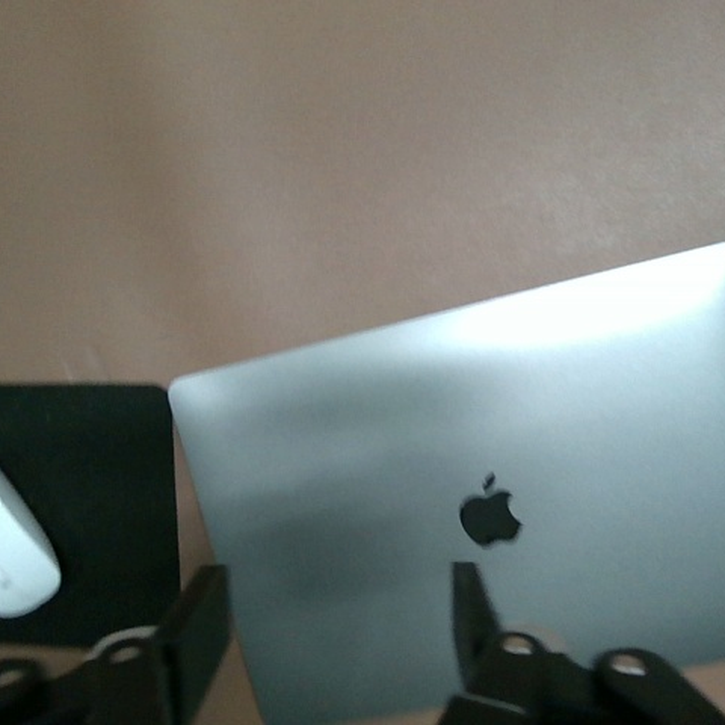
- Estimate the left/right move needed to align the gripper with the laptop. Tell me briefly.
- Estimate: 0.113 m to the right.
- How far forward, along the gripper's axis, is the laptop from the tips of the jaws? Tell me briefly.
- 0.140 m along the approach axis.
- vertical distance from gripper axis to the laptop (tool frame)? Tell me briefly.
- Jog 0.015 m up.
